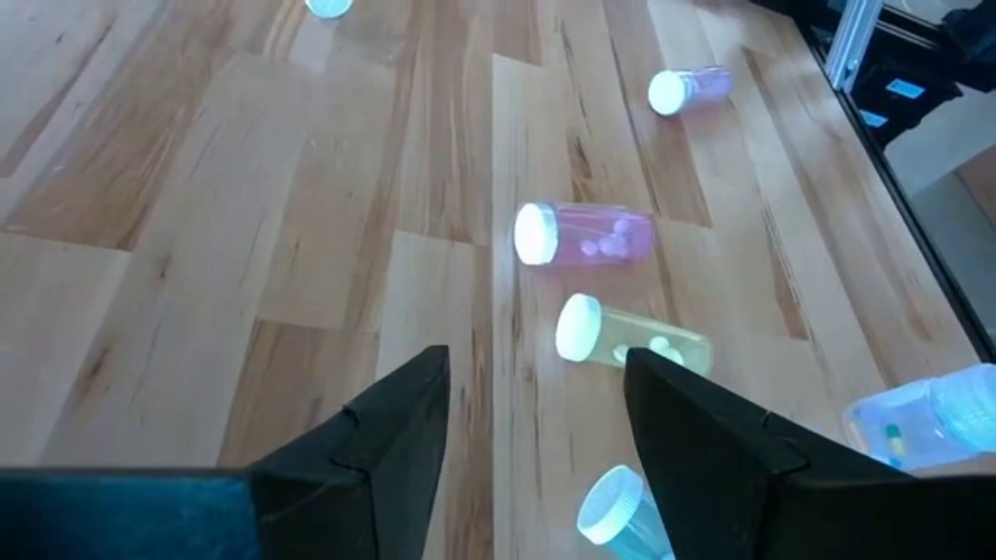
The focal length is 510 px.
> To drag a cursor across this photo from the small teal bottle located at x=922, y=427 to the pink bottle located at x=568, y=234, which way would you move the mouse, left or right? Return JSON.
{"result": "left"}
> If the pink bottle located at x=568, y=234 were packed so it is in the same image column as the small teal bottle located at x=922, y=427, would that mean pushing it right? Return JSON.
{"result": "yes"}
